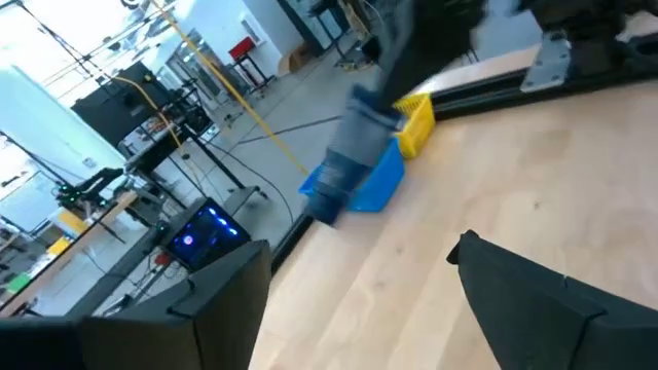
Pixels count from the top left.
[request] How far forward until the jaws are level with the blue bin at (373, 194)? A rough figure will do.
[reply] 34 cm
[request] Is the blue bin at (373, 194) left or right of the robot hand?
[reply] Right
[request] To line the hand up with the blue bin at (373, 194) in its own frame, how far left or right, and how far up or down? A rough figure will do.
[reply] 5 cm to the right, 11 cm down
